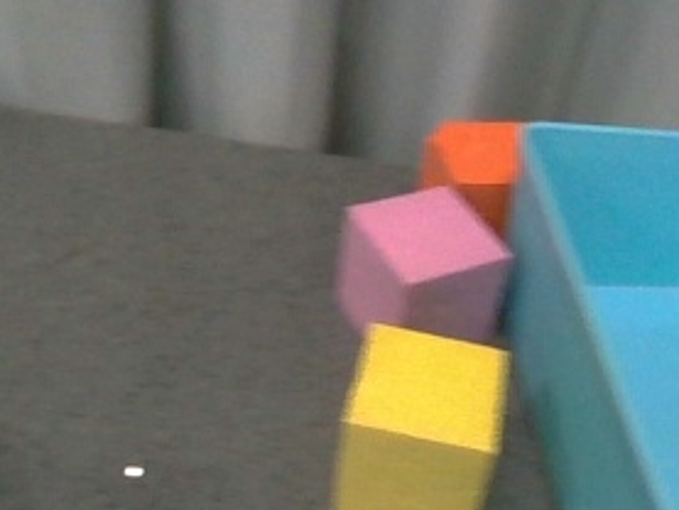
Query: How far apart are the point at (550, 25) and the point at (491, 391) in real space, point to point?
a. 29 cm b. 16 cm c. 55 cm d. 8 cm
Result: a
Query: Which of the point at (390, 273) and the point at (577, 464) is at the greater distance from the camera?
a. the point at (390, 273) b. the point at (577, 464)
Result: a
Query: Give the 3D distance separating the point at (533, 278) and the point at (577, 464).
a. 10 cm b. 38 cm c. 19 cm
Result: a
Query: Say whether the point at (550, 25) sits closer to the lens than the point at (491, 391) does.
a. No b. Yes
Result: a
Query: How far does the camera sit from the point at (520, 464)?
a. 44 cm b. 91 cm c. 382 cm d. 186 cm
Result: a
